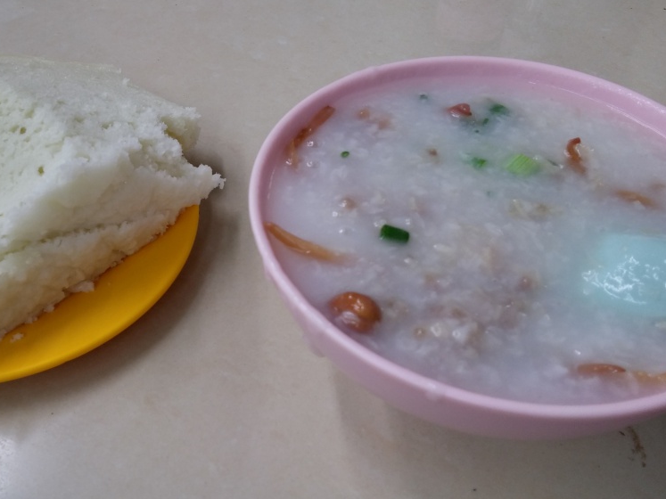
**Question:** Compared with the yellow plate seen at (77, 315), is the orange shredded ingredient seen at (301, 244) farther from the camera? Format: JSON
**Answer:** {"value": false}

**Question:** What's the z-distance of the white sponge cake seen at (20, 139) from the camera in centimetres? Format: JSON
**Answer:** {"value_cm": 23.4}

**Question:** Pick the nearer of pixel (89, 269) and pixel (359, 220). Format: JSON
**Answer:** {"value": "pixel (359, 220)"}

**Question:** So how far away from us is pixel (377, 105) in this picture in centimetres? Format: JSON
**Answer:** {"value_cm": 22.6}

